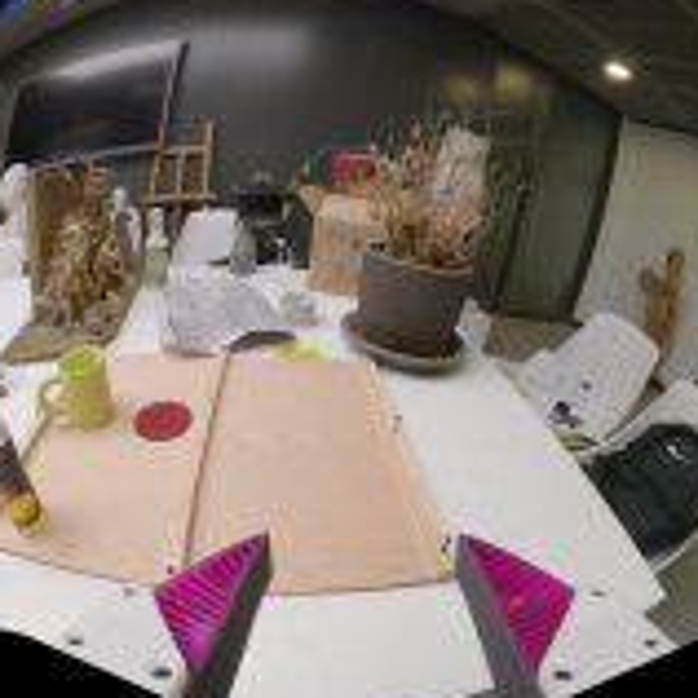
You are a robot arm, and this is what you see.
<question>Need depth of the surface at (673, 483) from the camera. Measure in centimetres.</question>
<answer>66.7 centimetres</answer>
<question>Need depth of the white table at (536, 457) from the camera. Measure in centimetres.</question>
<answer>55.1 centimetres</answer>
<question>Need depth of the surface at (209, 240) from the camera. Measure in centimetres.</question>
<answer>183.3 centimetres</answer>
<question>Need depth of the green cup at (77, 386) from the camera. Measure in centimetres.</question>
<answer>42.4 centimetres</answer>
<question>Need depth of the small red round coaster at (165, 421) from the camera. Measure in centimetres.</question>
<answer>50.5 centimetres</answer>
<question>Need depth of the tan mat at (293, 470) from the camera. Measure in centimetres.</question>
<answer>46.3 centimetres</answer>
